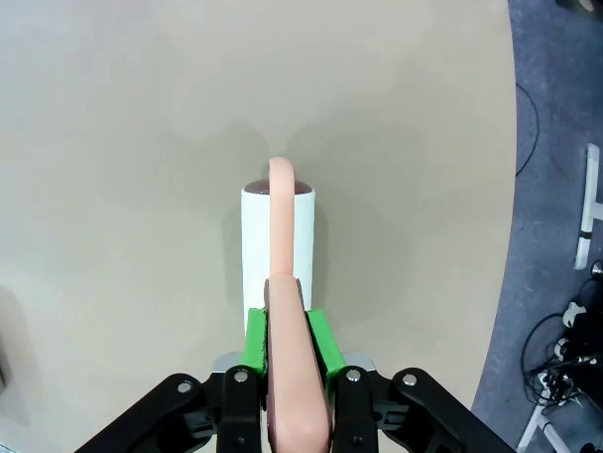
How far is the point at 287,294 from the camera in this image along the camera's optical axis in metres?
0.144

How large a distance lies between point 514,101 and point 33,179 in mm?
400

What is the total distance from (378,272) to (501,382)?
1.451 metres

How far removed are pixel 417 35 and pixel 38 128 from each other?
1.029 feet

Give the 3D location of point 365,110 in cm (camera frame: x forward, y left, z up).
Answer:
(23.3, -4.3, 7.9)

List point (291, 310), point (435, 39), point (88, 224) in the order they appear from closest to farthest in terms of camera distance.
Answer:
point (291, 310) < point (435, 39) < point (88, 224)

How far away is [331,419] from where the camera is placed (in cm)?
9.2

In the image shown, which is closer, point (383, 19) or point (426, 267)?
point (383, 19)

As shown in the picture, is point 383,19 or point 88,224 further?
point 88,224

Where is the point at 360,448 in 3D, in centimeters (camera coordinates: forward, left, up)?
(7.3, -1.4, -5.3)

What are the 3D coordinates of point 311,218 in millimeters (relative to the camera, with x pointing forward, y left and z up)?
(188, -5, 4)

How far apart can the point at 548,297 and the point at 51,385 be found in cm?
156.7

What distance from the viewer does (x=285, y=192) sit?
167mm

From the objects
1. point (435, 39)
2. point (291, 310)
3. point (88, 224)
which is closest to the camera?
point (291, 310)

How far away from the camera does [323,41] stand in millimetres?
224

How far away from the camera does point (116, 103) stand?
9.38 inches

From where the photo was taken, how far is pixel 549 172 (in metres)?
1.101

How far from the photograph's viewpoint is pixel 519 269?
1177 millimetres

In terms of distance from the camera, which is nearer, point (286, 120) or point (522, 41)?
point (286, 120)

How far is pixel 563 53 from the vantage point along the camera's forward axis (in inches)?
39.51

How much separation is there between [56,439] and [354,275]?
16.76 inches

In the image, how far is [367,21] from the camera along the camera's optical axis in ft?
0.720

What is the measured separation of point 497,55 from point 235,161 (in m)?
0.210
